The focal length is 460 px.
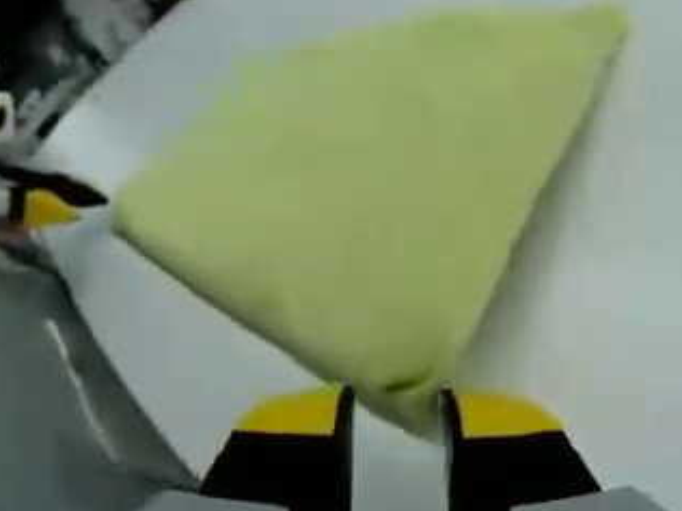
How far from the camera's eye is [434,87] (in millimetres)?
216

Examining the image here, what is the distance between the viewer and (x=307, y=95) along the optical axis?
292mm

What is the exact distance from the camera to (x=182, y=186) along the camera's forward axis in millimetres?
314

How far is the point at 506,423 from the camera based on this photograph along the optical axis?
0.090m

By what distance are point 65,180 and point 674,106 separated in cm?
48.0

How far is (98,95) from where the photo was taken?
46.99 inches

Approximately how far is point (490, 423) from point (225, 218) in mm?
191

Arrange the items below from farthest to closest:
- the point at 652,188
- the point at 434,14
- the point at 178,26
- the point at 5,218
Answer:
the point at 178,26
the point at 5,218
the point at 434,14
the point at 652,188

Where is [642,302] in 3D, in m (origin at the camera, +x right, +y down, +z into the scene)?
(0.084, 0.016, 0.109)

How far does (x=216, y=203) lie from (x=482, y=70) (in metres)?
0.166

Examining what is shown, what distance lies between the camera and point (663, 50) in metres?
0.149

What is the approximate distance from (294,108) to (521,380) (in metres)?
0.232

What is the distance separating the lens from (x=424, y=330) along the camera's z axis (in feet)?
0.437

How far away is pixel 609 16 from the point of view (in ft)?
0.582

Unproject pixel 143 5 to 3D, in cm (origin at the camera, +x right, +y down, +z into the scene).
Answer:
(-249.0, -288.1, 456.5)

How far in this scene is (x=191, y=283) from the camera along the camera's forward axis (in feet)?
0.790

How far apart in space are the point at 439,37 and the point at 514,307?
18.6 centimetres

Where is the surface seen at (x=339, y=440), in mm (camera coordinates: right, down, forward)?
(-1, 37, 87)

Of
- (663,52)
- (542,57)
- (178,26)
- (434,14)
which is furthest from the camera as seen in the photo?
(178,26)

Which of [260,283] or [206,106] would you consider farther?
[206,106]

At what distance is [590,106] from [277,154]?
17.3cm

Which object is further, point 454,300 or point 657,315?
point 454,300

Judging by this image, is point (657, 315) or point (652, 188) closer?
point (657, 315)
